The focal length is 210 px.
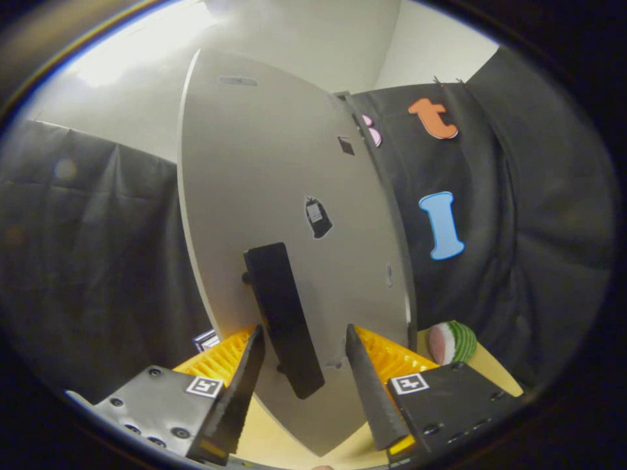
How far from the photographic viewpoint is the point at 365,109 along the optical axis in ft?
2.765

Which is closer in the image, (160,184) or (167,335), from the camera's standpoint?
(167,335)

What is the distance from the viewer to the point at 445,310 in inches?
31.65

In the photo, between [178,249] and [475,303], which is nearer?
[475,303]

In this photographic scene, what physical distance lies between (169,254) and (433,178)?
49.02 inches

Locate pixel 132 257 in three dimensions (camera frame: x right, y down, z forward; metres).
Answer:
(-0.746, 0.097, 0.648)

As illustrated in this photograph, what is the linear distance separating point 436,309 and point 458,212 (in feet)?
1.679

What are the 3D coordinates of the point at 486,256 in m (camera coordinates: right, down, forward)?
(0.762, 0.095, 0.707)

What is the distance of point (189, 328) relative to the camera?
815 mm

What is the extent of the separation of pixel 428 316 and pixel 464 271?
0.954ft

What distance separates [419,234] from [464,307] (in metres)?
0.472

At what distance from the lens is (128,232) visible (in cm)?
64.5

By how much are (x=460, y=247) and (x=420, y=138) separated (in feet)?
1.855

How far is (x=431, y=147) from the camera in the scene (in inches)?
29.64

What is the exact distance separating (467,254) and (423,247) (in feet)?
0.703

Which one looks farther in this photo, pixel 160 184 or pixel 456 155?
pixel 160 184

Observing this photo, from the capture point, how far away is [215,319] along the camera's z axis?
122mm

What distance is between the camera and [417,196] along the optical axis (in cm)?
80.6

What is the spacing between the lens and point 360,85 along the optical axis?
1.308 metres

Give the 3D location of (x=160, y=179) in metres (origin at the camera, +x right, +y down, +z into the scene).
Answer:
(-0.771, -0.337, 0.854)

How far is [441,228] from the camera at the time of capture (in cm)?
78.2
